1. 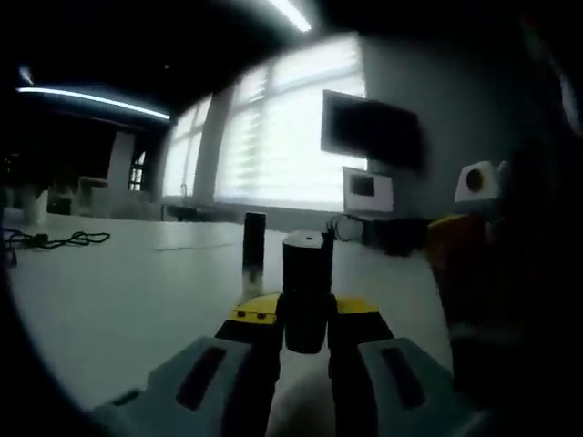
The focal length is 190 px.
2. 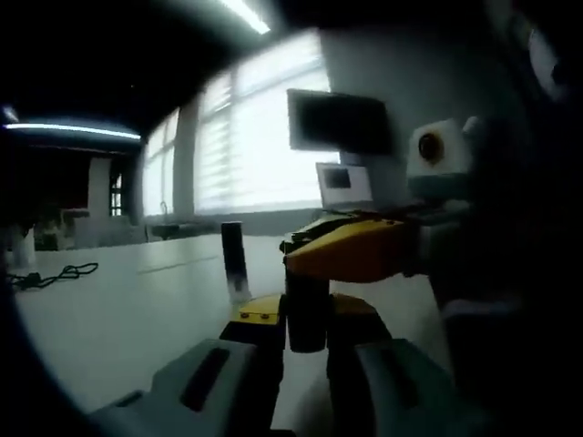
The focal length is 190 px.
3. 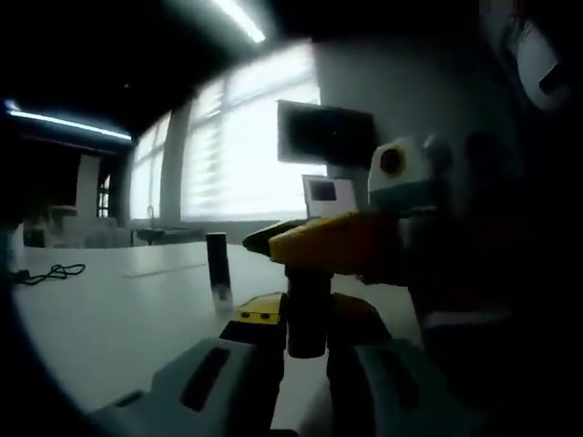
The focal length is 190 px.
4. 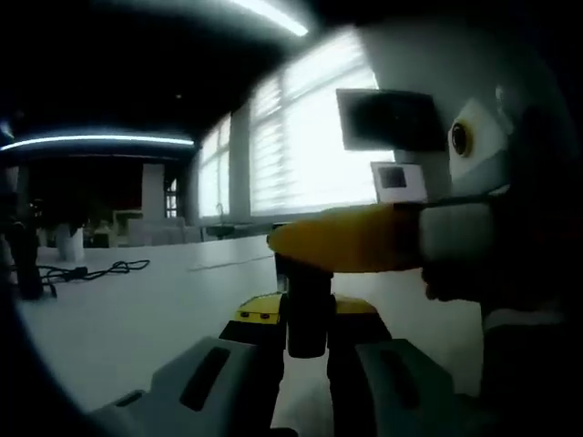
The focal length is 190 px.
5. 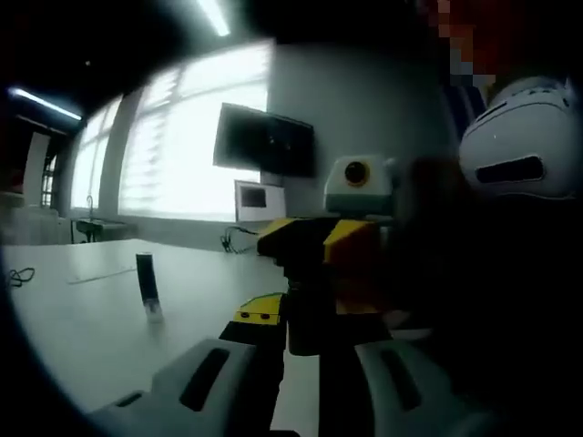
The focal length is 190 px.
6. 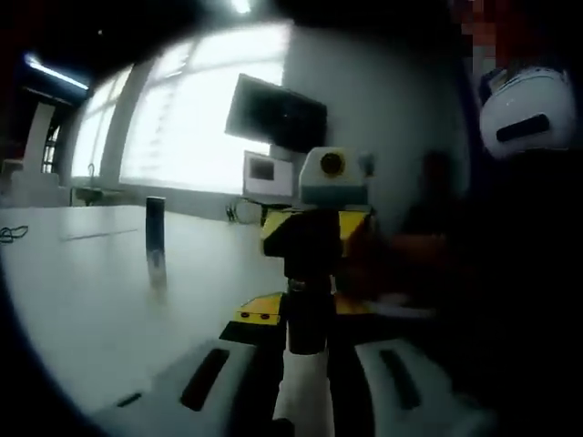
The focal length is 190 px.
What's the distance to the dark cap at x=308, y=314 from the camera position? 0.10 m
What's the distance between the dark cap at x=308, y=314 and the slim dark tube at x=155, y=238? 0.25 m
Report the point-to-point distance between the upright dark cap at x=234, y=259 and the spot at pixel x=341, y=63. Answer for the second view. 1.62 m
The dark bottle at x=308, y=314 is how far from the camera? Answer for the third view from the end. 0.09 m
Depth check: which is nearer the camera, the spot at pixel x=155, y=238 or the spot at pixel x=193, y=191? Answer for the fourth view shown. The spot at pixel x=155, y=238
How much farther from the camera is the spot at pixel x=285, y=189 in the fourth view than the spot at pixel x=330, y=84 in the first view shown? 0.50 m
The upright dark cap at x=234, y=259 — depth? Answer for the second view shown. 0.26 m
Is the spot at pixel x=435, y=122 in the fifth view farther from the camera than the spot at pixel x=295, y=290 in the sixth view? Yes
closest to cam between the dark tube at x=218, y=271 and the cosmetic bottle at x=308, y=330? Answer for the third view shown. The cosmetic bottle
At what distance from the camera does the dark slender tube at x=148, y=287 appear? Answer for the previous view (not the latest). 0.22 m
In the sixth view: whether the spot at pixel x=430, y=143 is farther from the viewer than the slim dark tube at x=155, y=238 Yes
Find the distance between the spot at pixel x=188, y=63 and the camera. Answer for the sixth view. 1.32 m
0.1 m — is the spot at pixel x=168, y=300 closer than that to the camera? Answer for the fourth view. No
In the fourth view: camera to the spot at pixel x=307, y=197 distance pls 1.69 m
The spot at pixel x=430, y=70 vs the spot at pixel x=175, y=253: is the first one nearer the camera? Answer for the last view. No
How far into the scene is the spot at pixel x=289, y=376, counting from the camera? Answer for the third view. 0.14 m
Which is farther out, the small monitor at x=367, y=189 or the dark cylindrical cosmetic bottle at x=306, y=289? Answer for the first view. The small monitor
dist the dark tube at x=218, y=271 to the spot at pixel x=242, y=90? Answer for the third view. 2.01 m
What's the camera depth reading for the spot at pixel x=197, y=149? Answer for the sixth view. 1.32 m
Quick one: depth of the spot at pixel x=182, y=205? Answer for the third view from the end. 4.67 m
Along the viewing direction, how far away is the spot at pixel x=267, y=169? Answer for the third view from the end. 2.10 m
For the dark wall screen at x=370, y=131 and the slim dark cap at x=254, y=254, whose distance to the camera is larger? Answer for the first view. The dark wall screen
